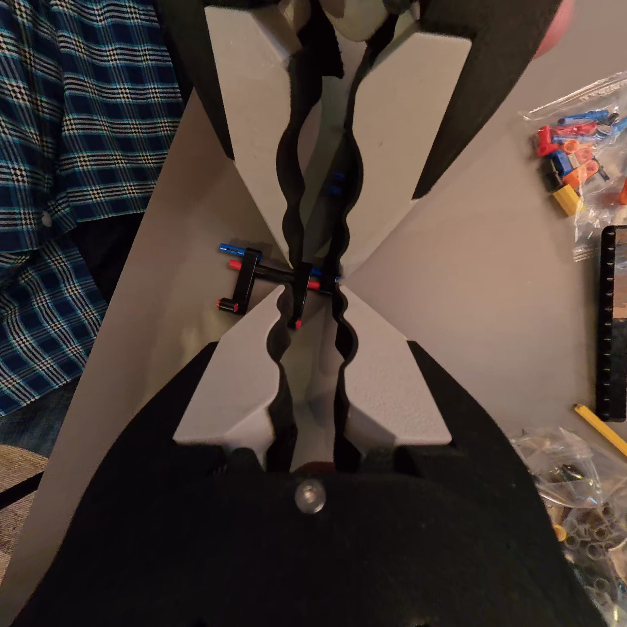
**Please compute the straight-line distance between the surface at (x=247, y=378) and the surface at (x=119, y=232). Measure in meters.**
The distance is about 0.204m.

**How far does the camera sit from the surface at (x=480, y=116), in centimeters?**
Around 6.9cm.

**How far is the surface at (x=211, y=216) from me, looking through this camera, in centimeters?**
Somewhere near 16.2cm.

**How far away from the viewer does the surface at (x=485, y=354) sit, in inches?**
Around 5.9in.

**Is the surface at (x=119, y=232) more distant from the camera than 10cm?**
yes

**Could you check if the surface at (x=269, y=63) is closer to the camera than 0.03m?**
no

